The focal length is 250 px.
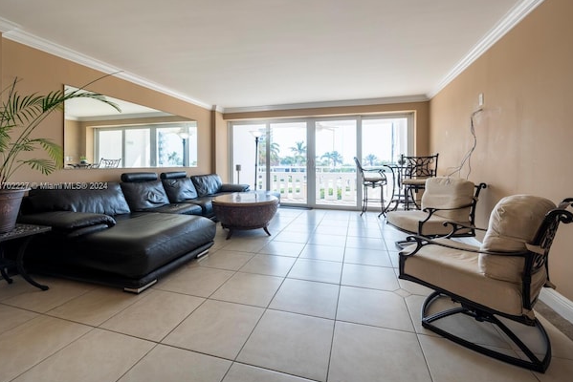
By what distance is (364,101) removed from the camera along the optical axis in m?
5.03

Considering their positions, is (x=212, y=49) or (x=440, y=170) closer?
(x=212, y=49)

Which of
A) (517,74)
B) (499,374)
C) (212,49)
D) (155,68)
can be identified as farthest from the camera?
(155,68)

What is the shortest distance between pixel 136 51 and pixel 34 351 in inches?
119

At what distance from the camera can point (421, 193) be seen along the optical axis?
483 centimetres

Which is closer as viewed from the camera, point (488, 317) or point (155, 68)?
point (488, 317)

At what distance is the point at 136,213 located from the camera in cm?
328

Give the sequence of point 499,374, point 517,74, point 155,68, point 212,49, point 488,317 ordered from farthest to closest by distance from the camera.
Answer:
point 155,68 → point 212,49 → point 517,74 → point 488,317 → point 499,374

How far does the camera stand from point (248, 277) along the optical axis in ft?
7.40

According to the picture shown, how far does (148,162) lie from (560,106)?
16.2ft

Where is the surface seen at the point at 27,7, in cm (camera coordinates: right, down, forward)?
(-225, -160, 218)

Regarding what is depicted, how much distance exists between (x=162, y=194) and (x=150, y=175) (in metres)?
0.37

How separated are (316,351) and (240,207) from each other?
2.11m

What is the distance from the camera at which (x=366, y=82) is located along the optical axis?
4019 millimetres

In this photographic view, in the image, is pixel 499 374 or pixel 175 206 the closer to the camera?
pixel 499 374

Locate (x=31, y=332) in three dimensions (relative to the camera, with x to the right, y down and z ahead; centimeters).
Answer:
(-154, 86, 155)

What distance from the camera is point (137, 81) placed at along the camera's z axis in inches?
152

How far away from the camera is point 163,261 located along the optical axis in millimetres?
2128

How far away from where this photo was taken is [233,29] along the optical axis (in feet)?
8.08

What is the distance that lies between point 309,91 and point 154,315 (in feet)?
13.5

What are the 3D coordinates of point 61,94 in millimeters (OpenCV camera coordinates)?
(-2604, -1130, 2913)

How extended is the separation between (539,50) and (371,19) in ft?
4.39

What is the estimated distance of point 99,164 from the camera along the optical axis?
3472 millimetres
